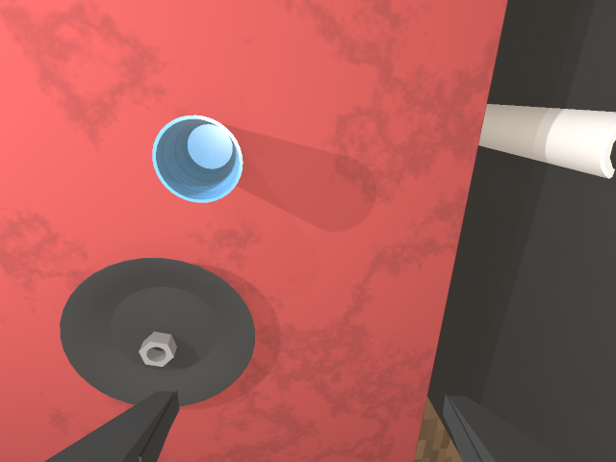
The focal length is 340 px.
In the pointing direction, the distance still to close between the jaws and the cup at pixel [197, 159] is 30 centimetres.
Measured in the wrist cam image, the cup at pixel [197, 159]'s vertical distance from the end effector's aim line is 6 centimetres up.
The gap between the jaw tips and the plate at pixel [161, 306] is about 39 centimetres.
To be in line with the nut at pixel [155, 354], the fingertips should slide 21 centimetres to the left.
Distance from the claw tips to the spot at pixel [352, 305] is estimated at 39 centimetres.
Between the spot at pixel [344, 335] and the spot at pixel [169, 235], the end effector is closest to the spot at pixel [169, 235].
